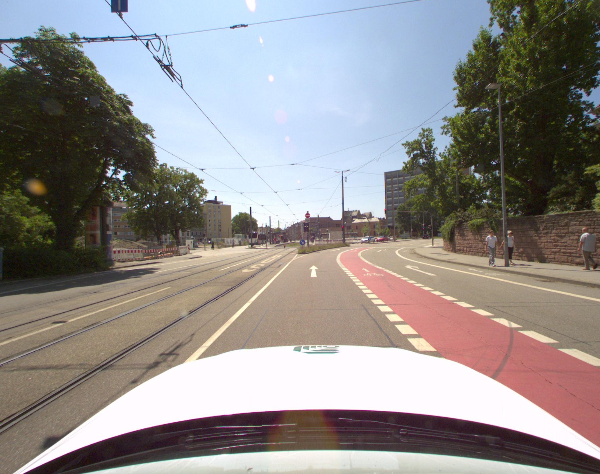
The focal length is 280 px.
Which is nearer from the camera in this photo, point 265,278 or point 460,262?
point 265,278

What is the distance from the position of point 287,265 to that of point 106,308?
10330 millimetres

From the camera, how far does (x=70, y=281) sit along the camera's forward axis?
13.6 metres

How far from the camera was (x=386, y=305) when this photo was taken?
21.1ft

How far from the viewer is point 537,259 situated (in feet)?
45.5

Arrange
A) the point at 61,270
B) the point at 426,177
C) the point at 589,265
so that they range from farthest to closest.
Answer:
the point at 426,177
the point at 61,270
the point at 589,265

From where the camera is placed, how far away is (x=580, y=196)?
1280 cm

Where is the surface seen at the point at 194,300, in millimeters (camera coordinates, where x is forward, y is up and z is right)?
(7577, -1668, -2754)

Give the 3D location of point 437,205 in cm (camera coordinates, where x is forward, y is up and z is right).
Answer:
(3648, 411, 1830)

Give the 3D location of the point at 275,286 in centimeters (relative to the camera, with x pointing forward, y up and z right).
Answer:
(944, -165, -80)

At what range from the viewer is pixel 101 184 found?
714 inches

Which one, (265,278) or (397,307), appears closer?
(397,307)

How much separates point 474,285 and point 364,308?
4913 mm

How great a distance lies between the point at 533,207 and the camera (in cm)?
1735

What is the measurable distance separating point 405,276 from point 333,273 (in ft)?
10.5

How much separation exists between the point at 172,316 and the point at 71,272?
532 inches

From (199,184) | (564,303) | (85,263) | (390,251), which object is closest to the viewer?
(564,303)

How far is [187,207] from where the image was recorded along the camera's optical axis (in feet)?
246

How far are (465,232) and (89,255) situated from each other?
2552cm

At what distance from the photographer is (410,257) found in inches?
893

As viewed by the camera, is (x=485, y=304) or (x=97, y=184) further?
(x=97, y=184)

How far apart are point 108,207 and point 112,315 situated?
53.9ft

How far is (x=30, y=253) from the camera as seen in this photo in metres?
15.6
